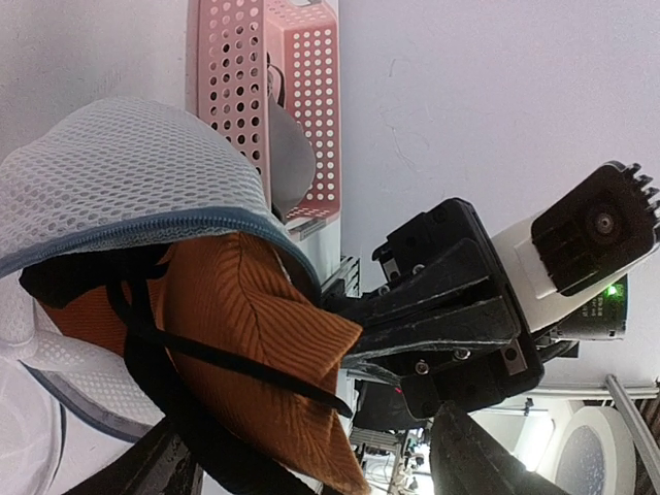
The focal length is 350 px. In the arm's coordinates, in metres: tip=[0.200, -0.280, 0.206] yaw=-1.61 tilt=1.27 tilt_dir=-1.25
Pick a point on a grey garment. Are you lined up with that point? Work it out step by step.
Grey garment: pixel (292, 154)
Where the gripper would land if it went straight down: (13, 317)
Gap right in the image ≈ 0.263 m
Gap up in the image ≈ 0.118 m
Image right, in the arm's axes = (cos(yaw), sin(yaw)) = (cos(-1.61), sin(-1.61)) = (-0.039, -0.999)
Image up, in the arm's axes = (-sin(yaw), cos(yaw)) = (0.999, -0.039)
Move = gap right × image right + gap up × image up = 0.263 × (-0.039, -0.999) + 0.118 × (0.999, -0.039) = (0.108, -0.267) m
Goal = tip + move = (0.200, -0.280) + (0.108, -0.267) = (0.308, -0.547) m
Distance to move = √(0.108² + (-0.267)²) = 0.288 m
Lined up (within 0.02 m)? 0.288 ≥ 0.02, so no
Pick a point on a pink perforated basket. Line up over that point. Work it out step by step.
Pink perforated basket: pixel (239, 30)
Where the gripper would land if it went straight down: (13, 317)
Gap right in the image ≈ 0.171 m
Gap up in the image ≈ 0.226 m
Image right, in the arm's axes = (cos(yaw), sin(yaw)) = (cos(-1.61), sin(-1.61)) = (-0.039, -0.999)
Image up, in the arm's axes = (-sin(yaw), cos(yaw)) = (0.999, -0.039)
Move = gap right × image right + gap up × image up = 0.171 × (-0.039, -0.999) + 0.226 × (0.999, -0.039) = (0.219, -0.180) m
Goal = tip + move = (0.200, -0.280) + (0.219, -0.180) = (0.419, -0.460) m
Distance to move = √(0.219² + (-0.180)²) = 0.283 m
Lined up before the move (within 0.02 m)? 0.283 ≥ 0.02, so no
